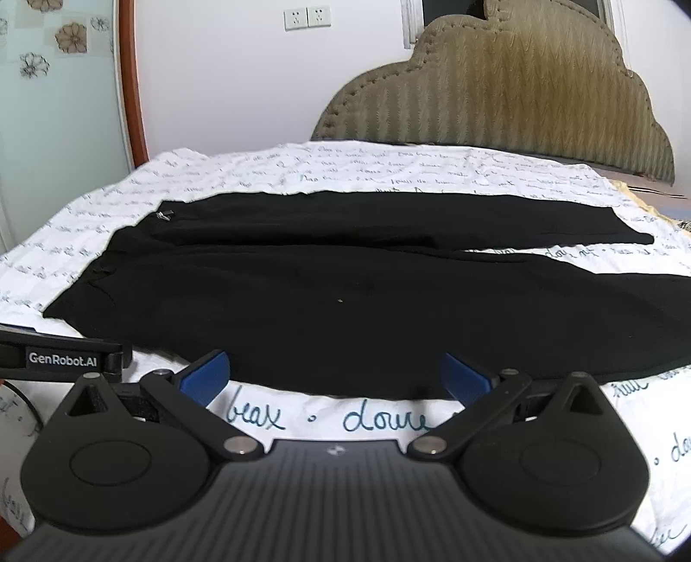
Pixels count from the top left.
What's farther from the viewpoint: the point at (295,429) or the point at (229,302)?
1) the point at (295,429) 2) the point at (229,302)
2
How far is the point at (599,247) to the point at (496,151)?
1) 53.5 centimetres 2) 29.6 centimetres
1
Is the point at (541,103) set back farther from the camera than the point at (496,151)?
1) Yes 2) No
1
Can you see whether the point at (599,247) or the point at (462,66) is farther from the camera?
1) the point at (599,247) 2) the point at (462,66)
2
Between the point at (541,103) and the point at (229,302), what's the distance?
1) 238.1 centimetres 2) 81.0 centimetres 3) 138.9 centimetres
3
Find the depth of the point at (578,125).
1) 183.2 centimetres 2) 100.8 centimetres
2
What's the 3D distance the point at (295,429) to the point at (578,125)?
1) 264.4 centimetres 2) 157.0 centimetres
2
